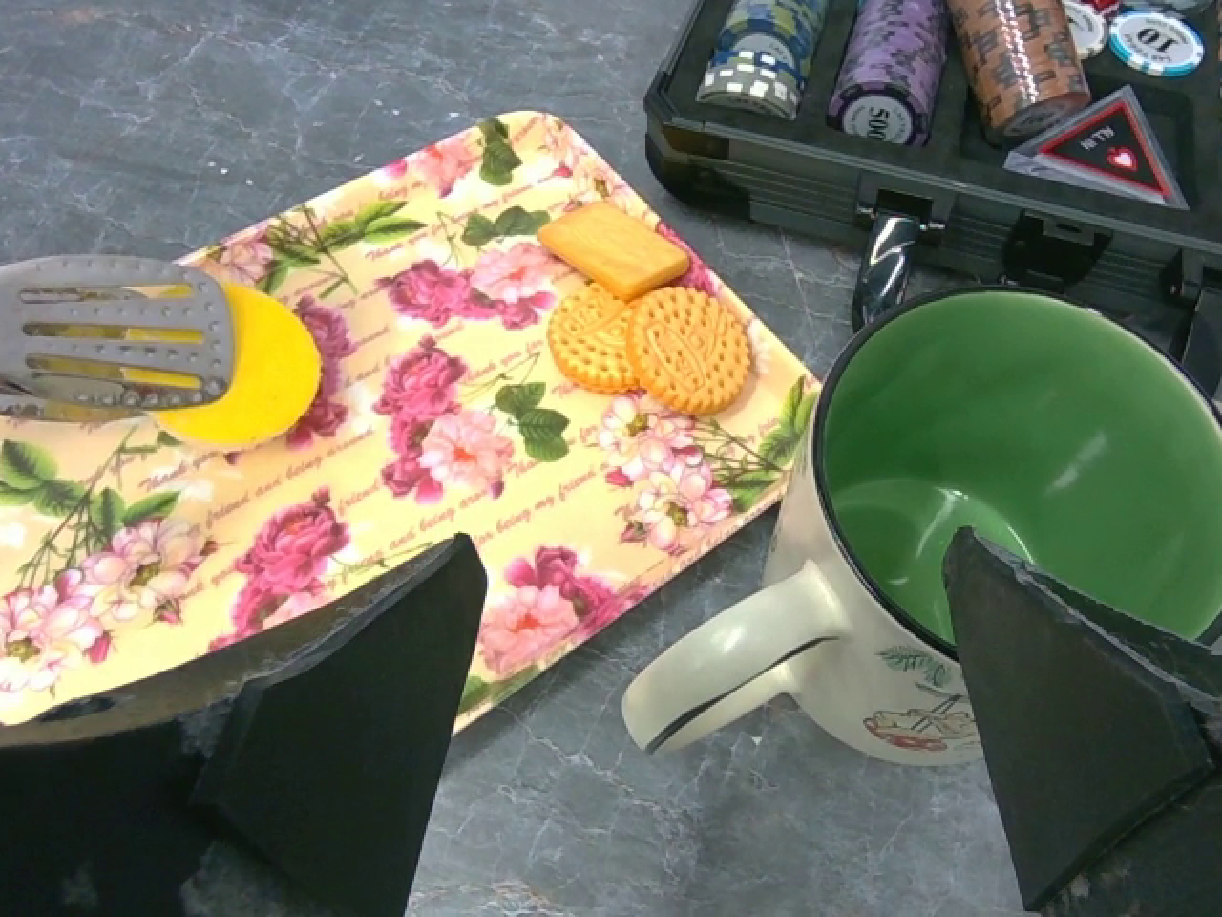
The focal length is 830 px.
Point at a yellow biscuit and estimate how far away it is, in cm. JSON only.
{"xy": [688, 335], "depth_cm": 29.8}
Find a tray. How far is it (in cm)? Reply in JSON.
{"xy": [121, 549], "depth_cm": 26.8}
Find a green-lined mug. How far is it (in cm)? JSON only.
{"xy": [1009, 421], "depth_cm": 24.5}
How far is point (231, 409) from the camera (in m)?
0.26
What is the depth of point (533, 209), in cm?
35.0
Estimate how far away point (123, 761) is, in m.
0.06
